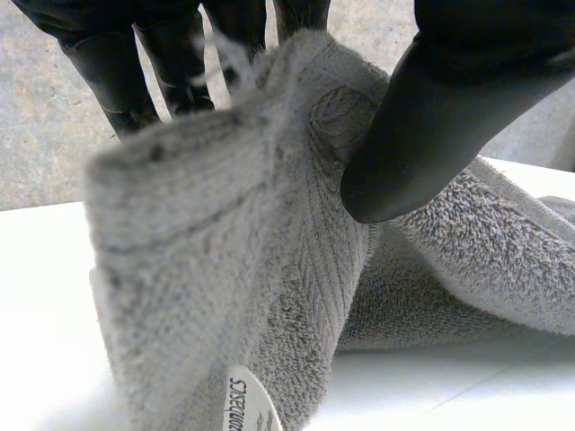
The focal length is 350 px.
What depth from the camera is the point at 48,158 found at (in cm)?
53.2

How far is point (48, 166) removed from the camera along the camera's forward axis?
21.05 inches

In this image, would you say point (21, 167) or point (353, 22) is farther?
point (353, 22)

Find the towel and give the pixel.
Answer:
[225,268]

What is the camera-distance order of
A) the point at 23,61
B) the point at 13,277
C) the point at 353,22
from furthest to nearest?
the point at 353,22 → the point at 23,61 → the point at 13,277

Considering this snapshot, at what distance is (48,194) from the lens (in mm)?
545

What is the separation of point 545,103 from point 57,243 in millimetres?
1258

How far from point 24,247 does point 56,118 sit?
0.710 feet

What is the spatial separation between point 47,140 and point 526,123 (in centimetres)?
118.1

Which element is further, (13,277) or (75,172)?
(75,172)

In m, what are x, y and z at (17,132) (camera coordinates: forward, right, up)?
(0.505, -0.392, 0.125)

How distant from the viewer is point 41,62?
1.617ft

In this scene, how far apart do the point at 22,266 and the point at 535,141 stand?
1.283 meters

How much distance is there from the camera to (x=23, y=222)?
48.4 cm

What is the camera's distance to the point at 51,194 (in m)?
0.546

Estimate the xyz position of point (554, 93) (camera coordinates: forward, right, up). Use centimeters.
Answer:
(103.0, 78.5, 36.8)

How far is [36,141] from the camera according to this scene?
51.8 centimetres

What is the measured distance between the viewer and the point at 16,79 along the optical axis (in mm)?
486
